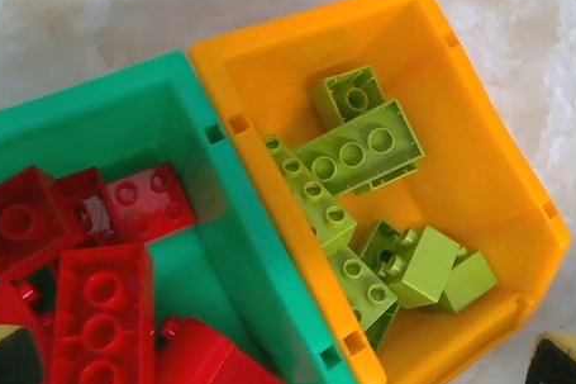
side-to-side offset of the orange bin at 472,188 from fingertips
Right: 9.4cm.

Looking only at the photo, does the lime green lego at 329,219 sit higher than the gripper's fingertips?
Yes.

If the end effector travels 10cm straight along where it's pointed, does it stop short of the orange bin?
Yes.

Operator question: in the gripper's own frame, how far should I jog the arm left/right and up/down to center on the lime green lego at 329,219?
Right: 2.1cm / down: 4.3cm.

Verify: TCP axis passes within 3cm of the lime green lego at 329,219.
No.

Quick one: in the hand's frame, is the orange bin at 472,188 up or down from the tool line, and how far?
Down: 4.2cm.

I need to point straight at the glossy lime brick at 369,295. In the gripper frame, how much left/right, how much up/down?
Right: 4.0cm / down: 7.9cm.

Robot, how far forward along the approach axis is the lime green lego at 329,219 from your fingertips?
11.9cm.

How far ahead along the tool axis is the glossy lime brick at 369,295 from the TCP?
11.1cm.

